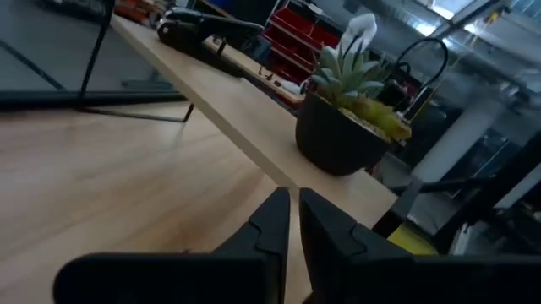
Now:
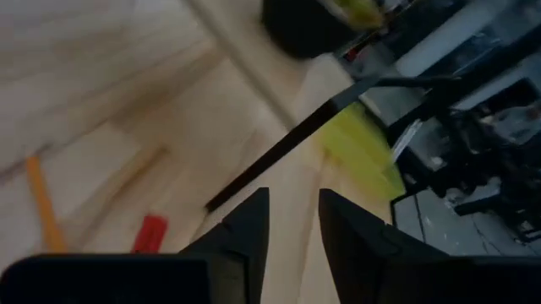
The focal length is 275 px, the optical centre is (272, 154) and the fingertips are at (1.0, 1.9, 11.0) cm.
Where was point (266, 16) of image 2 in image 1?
[302, 143]
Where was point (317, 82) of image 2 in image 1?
[361, 196]
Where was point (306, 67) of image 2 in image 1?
[347, 183]
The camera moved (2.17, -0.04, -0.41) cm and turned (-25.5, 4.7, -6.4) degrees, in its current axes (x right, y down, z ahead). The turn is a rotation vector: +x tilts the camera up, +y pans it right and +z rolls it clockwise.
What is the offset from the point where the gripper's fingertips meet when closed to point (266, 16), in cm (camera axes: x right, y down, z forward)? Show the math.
Same point in image 1: (302, 143)
Lens distortion: small
With the camera's turn undone = (302, 143) rotated by (25.5, -4.7, 6.4) degrees = (290, 13)
Parallax in x = 290 - 266 = 24 px
Pixels from centre = 290 - 272 = 18 px
Depth = (focal length · move right - pixels from centre · move ahead) / parallax = (275 · 2.17 - 18 · (-0.41)) / 24 = (596.75 - (-7.38)) / 24 = 604.13 / 24 = 25.2 cm
Right of the camera ≈ -0.5 cm
Down from the camera ≈ -12.8 cm
From the fingertips = (right, down, depth) - fingertips = (-0.5, -12.8, 25.2) - (1.0, 1.9, 11.0) = (-1.5, -14.7, 14.2) cm
Would the fingertips close on that exact spot? no
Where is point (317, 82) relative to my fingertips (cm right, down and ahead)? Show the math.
Same point in image 1: (361, 196)
Lens distortion: small
With the camera's turn undone = (361, 196) rotated by (25.5, -4.7, 6.4) degrees = (340, 80)
Parallax in x = 340 - 317 = 23 px
Pixels from centre = 340 - 272 = 68 px
Depth = (focal length · move right - pixels from centre · move ahead) / parallax = (275 · 2.17 - 68 · (-0.41)) / 23 = (596.75 - (-27.88)) / 23 = 624.63 / 23 = 27.2 cm
Right of the camera = (x - centre x) · depth / focal length = (317 - 272) · 27.2 / 275 = 4.5 cm
Down from the camera = (y - centre y) · depth / focal length = (82 - 154) · 27.2 / 275 = -7.1 cm
From the fingertips = (right, down, depth) - fingertips = (4.5, -7.1, 27.2) - (1.0, 1.9, 11.0) = (3.5, -9.0, 16.2) cm
Would the fingertips close on that exact spot? no
